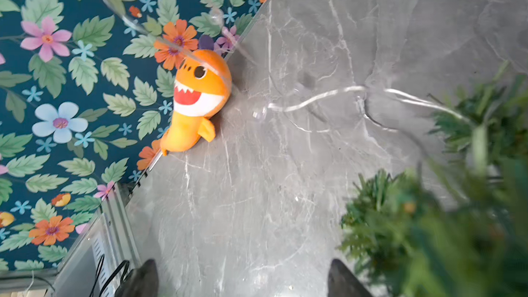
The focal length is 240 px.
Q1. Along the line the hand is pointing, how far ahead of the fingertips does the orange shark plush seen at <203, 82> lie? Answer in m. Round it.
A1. 0.34 meters

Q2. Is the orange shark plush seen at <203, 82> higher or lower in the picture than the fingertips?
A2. higher

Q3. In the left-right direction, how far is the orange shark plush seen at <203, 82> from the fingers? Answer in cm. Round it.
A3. left: 6 centimeters

